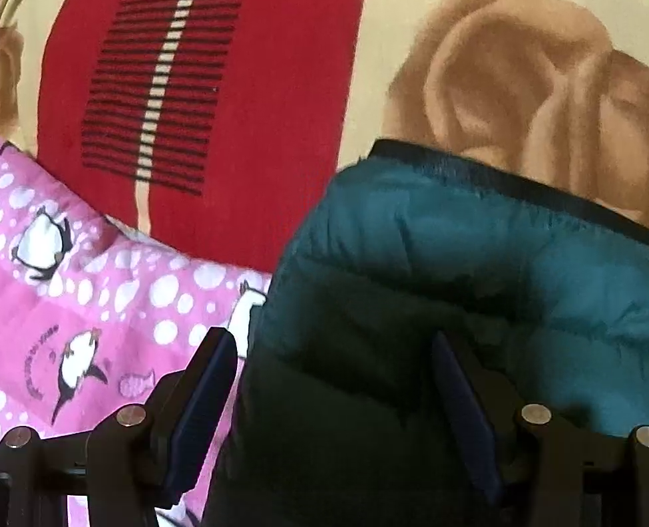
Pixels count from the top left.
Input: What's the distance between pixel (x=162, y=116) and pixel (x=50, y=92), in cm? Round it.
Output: 13 cm.
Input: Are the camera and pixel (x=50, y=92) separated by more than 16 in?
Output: No.
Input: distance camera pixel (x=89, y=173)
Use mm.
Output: 273 mm.
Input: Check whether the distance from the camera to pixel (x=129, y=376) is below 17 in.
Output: Yes.
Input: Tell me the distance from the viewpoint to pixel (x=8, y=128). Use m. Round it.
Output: 0.28 m.
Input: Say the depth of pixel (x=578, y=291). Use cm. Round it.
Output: 12 cm.
